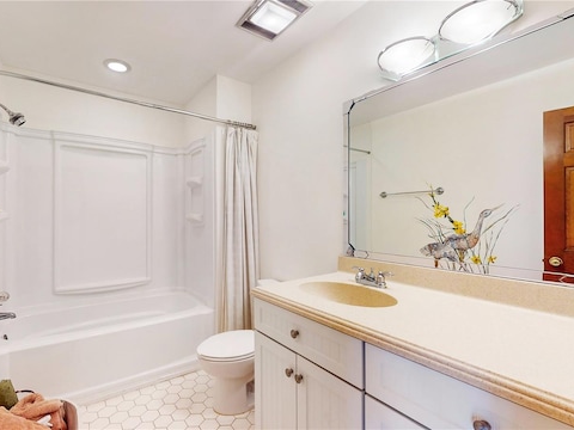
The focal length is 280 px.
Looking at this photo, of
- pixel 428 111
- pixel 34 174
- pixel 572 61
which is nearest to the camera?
pixel 572 61

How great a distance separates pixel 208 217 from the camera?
2.32m

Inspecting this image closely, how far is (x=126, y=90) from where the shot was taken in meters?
2.38

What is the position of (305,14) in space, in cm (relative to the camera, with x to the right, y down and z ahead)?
(9, -116, 163)

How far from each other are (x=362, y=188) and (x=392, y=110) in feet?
1.36

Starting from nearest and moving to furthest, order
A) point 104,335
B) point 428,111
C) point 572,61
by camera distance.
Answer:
1. point 572,61
2. point 428,111
3. point 104,335

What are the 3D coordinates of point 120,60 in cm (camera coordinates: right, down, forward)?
(-126, -116, 192)

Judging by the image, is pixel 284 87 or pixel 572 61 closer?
pixel 572 61

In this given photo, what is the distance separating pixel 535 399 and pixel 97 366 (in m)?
2.16

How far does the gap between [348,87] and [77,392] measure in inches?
100

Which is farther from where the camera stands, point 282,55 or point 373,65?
point 282,55

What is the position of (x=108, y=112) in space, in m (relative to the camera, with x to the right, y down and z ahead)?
(-1.66, -0.95, 2.36)

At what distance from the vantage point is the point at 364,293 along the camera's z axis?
4.45 feet

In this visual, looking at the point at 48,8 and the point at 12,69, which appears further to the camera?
the point at 12,69

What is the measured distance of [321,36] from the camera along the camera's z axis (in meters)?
1.83

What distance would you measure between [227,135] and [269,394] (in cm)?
177

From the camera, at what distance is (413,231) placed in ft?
4.63

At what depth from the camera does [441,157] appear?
1315 millimetres

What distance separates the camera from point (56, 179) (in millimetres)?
2117

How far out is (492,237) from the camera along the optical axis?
1.18 metres

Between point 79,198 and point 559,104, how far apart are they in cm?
300

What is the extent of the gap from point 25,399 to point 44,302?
1.38 m

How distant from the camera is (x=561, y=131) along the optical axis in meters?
1.04
